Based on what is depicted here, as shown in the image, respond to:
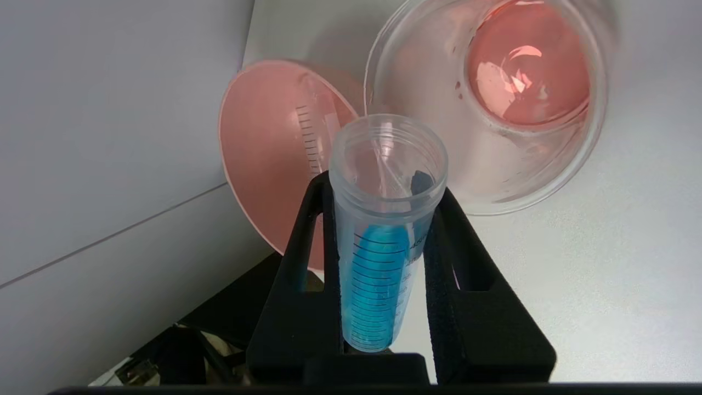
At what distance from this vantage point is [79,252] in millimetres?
329

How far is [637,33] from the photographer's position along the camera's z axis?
164 millimetres

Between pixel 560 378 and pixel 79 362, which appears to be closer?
pixel 560 378

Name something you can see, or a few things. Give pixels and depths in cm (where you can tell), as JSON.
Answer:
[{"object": "pink bowl", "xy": [269, 143], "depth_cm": 28.8}, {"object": "clear graduated tube", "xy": [380, 278]}]

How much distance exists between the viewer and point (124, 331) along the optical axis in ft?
1.677

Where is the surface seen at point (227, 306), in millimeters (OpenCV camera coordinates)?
(-309, 288, 912)

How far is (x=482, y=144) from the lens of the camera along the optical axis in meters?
0.230

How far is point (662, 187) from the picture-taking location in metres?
0.182

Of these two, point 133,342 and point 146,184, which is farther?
point 133,342

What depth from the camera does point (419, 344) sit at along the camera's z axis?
1.155 ft

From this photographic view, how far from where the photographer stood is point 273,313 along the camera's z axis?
0.074 meters

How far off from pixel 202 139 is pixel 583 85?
1.062 feet

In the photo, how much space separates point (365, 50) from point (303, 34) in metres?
0.059

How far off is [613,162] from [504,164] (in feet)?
0.186

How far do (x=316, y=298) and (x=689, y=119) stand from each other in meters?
0.199

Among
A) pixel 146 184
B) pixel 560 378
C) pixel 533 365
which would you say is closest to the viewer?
pixel 533 365

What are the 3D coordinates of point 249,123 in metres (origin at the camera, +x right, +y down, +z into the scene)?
(-0.075, -0.054, 0.268)

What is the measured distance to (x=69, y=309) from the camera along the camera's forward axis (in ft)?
1.233
